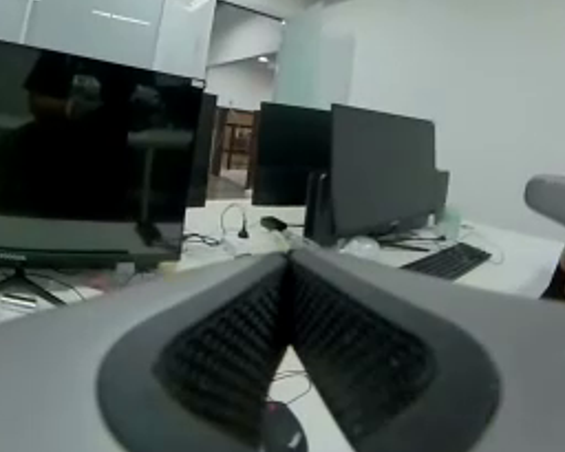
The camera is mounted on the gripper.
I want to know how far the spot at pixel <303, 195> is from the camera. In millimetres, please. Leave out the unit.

1229

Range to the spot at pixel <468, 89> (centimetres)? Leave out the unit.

205.1

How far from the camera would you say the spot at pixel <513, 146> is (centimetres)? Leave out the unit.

190.4

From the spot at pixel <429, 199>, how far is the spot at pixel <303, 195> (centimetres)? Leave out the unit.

48.6

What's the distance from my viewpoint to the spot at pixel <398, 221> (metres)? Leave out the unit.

1.117

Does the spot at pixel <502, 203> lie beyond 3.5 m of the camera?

no

